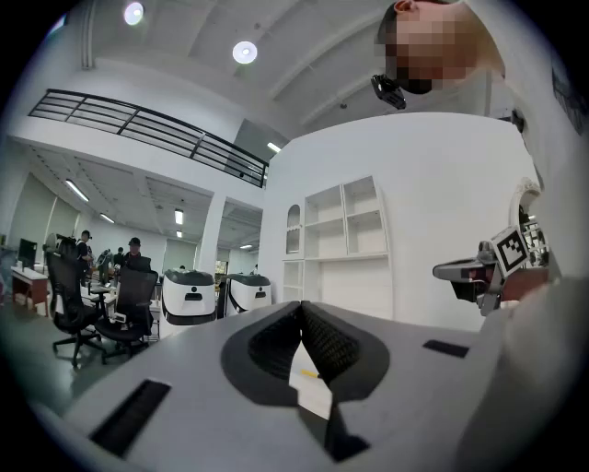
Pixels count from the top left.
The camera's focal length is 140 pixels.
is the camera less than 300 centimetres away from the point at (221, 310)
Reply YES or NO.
YES

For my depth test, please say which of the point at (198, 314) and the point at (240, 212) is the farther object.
the point at (240, 212)

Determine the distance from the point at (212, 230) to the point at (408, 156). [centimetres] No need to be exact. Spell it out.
two hundred sixty-three centimetres

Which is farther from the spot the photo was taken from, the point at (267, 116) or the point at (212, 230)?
the point at (267, 116)

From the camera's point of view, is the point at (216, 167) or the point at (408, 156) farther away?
the point at (216, 167)

